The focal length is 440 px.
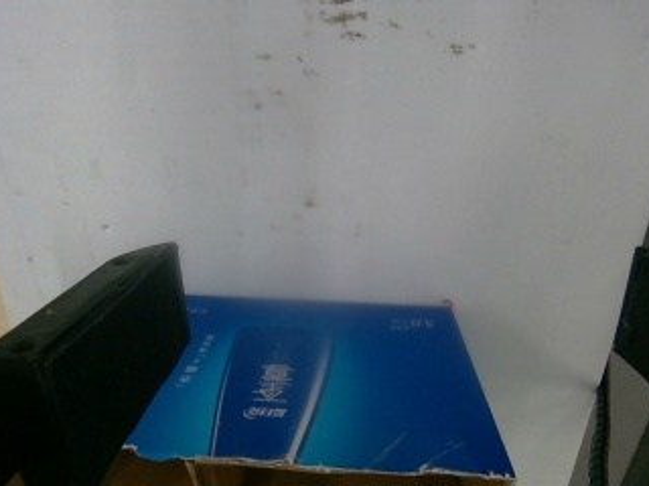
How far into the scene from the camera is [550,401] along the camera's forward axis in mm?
379

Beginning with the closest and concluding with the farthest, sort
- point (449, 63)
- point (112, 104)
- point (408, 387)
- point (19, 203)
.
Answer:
1. point (408, 387)
2. point (449, 63)
3. point (112, 104)
4. point (19, 203)

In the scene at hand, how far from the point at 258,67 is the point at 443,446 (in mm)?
252

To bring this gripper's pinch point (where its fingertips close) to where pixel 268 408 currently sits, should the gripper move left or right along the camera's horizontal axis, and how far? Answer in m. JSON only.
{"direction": "left", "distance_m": 0.048}

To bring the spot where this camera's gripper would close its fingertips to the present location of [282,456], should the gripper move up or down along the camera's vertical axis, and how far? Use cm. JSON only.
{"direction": "down", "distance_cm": 9.3}

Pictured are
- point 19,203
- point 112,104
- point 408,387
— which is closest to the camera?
point 408,387

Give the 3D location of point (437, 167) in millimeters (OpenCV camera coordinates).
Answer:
(81, -54, 309)

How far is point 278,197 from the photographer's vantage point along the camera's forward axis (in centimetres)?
32.5

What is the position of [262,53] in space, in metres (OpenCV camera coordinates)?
(-0.040, -0.123, 0.290)

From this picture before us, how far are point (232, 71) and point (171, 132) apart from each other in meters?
0.060

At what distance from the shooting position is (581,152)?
299mm

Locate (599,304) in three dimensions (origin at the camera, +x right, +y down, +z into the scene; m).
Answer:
(0.224, 0.051, 0.342)

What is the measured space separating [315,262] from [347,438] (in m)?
0.149

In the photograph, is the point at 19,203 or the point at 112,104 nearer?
the point at 112,104

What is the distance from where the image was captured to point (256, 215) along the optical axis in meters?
0.331

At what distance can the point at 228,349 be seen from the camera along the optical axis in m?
0.288

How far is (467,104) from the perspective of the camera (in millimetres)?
293

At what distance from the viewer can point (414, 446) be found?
213 millimetres

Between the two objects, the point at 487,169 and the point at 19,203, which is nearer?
the point at 487,169

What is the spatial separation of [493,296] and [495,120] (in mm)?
138

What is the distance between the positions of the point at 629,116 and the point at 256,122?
0.258 metres

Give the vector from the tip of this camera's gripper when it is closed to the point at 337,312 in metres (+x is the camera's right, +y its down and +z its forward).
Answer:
(-0.008, 0.046, 0.224)

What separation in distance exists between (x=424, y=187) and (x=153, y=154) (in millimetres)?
194

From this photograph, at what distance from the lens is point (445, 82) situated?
0.947 feet

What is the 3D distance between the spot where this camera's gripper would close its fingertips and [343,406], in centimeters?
15.2

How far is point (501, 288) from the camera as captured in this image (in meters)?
0.341

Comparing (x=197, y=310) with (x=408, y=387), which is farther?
(x=197, y=310)
